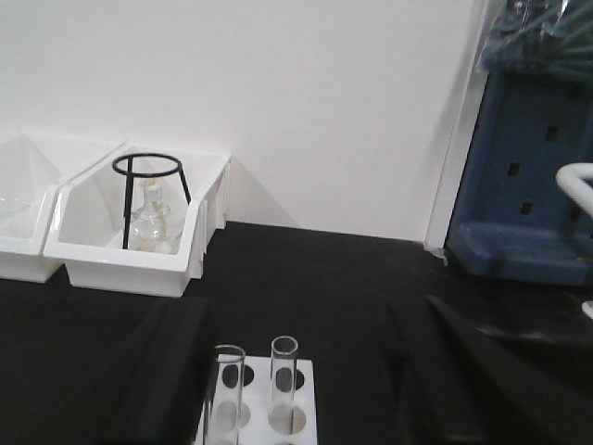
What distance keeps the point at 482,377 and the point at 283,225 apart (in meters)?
0.646

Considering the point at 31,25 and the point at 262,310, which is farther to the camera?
the point at 31,25

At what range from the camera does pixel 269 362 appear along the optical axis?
321 mm

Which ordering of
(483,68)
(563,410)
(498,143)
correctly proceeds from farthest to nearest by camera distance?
1. (498,143)
2. (483,68)
3. (563,410)

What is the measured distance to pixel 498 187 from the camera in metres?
0.645

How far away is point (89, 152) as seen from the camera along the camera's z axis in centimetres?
67.8

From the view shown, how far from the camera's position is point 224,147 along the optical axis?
2.220 ft

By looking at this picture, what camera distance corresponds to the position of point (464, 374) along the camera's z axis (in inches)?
3.29

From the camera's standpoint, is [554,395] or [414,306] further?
[414,306]

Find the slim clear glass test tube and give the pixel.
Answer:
[283,371]

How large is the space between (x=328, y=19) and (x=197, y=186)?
0.291 meters

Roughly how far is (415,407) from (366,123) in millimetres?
596

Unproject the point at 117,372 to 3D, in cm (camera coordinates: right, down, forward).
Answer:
(-3.2, 2.9, 8.2)

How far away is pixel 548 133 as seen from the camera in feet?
2.004

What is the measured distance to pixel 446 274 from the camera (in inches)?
24.89

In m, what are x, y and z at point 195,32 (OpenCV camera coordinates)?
(-0.133, -0.232, 0.614)

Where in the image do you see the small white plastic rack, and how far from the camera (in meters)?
(309,399), 0.296 meters

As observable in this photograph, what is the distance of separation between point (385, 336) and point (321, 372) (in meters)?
0.374

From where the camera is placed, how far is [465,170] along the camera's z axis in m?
0.648
